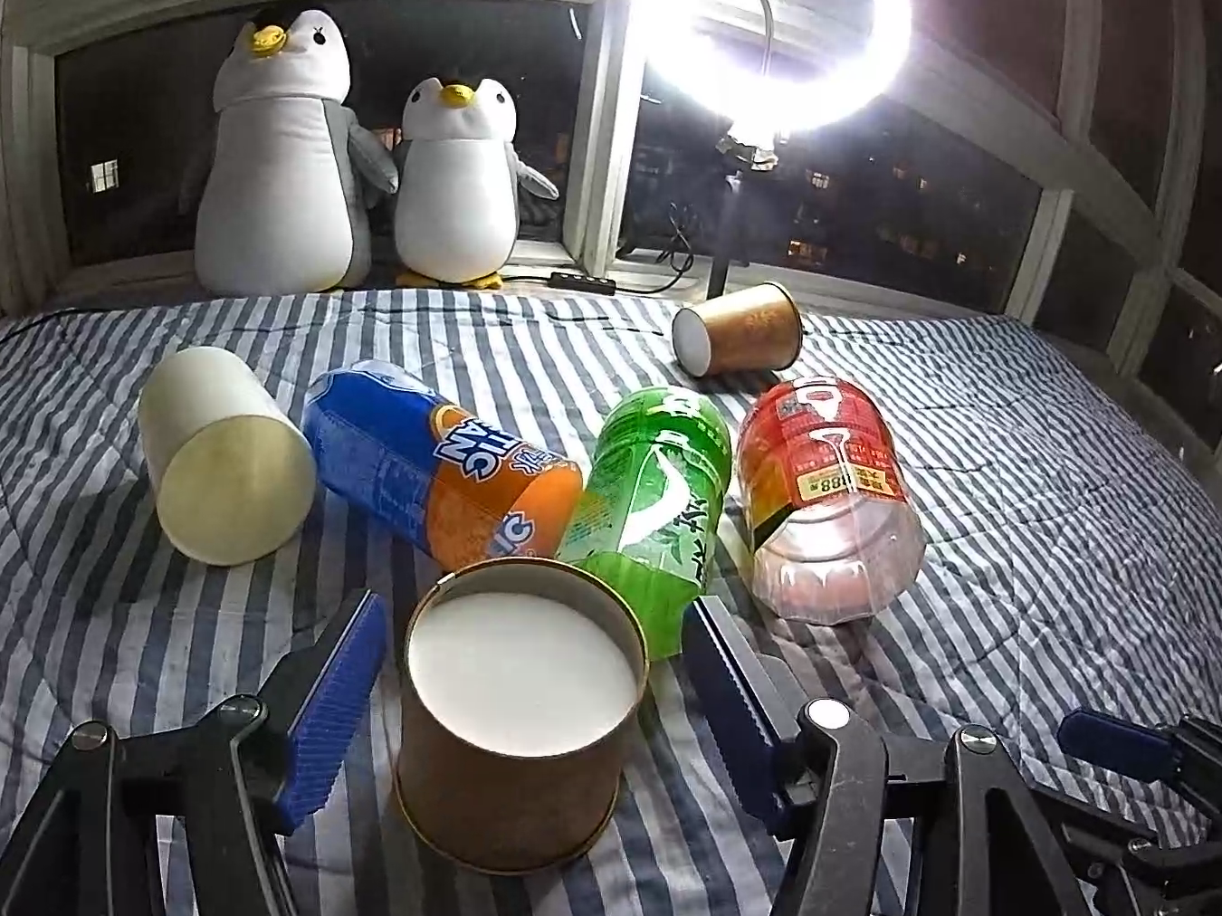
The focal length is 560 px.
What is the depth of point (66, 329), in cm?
36.1
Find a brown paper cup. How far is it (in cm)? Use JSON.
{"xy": [514, 707], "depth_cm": 10.3}
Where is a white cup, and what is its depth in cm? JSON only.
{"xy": [220, 453], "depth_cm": 19.1}
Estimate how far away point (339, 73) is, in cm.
37.8
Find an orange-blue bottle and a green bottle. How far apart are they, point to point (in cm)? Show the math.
Orange-blue bottle: pixel (433, 467), depth ≈ 20.3 cm
Green bottle: pixel (650, 503), depth ≈ 19.5 cm
Difference in the image plane ≈ 7.9 cm
Depth difference = 20.3 − 19.5 = 0.8 cm
Total distance = √(difference in the image plane² + depth difference²) = √(7.9² + 0.8²) = 7.9 cm
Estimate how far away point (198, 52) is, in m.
0.398
